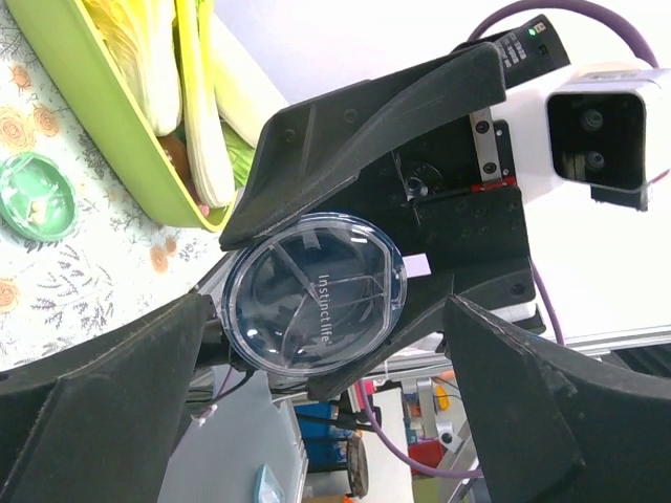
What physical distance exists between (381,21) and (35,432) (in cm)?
74.0

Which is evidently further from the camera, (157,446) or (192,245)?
(192,245)

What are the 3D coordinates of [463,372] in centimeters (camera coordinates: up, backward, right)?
(-3.7, -12.8, 4.3)

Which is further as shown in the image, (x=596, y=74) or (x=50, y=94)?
(x=50, y=94)

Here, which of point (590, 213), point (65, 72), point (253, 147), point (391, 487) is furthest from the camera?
point (391, 487)

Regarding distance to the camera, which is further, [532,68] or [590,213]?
[590,213]

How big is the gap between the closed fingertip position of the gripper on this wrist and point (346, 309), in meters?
0.020

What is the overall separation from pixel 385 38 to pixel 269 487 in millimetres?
789

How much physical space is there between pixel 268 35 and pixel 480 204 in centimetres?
62.1

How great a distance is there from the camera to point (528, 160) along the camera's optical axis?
192 mm

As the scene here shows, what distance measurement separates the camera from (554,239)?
2.371ft

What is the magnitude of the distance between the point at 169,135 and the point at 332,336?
1.282 ft

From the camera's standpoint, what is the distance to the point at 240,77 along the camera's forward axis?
476mm

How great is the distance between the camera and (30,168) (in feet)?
1.106

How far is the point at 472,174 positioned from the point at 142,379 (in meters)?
0.167

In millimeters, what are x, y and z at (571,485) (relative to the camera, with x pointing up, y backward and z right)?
(-42, -73, 44)

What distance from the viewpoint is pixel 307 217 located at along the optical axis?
150 mm

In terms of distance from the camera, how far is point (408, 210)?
8.26 inches

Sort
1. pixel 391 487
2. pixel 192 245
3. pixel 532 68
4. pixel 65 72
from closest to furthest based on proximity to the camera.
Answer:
1. pixel 532 68
2. pixel 65 72
3. pixel 192 245
4. pixel 391 487

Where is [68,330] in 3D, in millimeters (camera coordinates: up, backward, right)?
(-67, -363, -231)

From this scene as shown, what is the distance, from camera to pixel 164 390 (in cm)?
11.6

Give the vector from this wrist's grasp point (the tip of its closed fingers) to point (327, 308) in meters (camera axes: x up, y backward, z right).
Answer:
(-0.003, -0.014, 0.001)

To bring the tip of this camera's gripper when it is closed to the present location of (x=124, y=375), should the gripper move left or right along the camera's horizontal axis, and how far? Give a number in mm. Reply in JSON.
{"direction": "left", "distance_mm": 45}

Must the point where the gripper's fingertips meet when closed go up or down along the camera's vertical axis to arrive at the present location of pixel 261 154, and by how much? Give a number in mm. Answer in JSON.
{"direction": "up", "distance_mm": 60}

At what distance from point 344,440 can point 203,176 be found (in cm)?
241.8

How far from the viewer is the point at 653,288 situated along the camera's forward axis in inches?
29.12

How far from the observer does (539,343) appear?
0.097m
